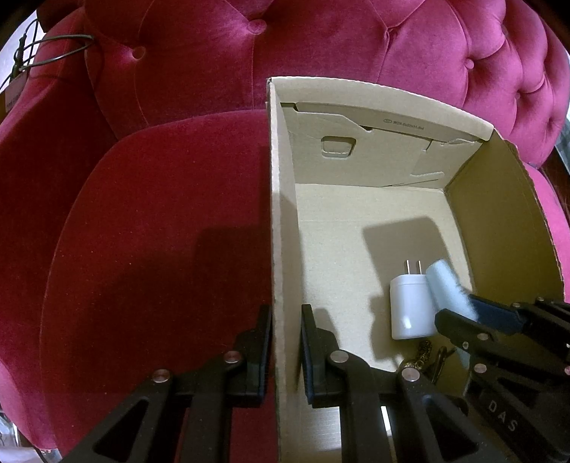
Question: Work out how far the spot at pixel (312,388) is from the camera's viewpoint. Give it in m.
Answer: In camera coordinates, the spot at pixel (312,388) has a depth of 0.065 m.

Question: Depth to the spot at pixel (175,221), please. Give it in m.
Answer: The spot at pixel (175,221) lies at roughly 0.212 m from the camera.

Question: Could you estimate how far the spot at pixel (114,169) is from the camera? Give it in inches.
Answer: The spot at pixel (114,169) has a depth from the camera of 10.2 in.

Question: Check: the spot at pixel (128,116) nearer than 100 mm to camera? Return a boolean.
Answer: false

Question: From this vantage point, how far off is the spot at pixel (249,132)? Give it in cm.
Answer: The spot at pixel (249,132) has a depth from the camera of 28.2 cm.

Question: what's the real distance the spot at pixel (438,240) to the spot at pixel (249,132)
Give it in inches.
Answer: The real-world distance between the spot at pixel (438,240) and the spot at pixel (249,132) is approximately 10.2 in.

